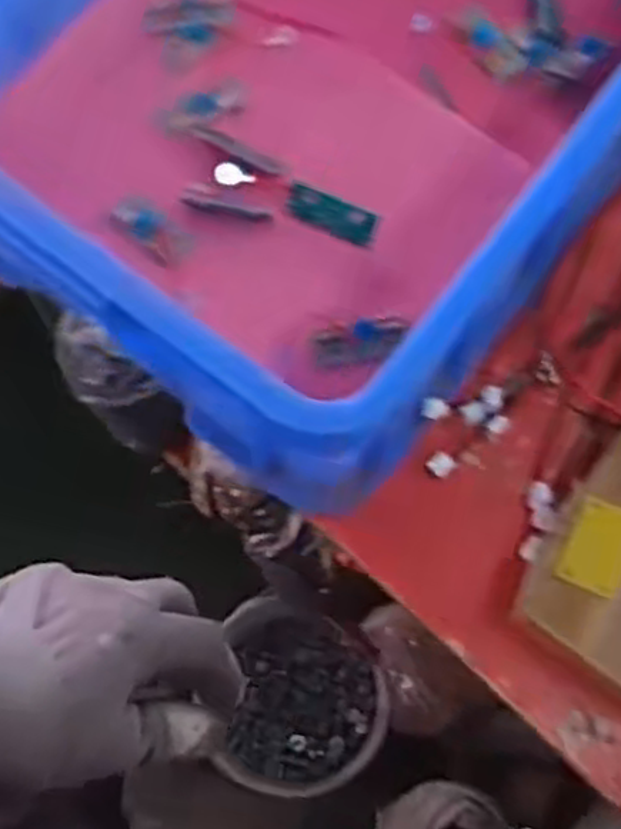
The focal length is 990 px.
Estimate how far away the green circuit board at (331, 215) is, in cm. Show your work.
Opposite edges: (286, 195), (375, 235)
Physical size ≈ 6.8 cm
Apparent size = sqrt((375 - 286)^2 + (235 - 195)^2) = 98 px
Depth = focal length * physical size / apparent size = 990 * 6.8 / 98 = 68.7 cm
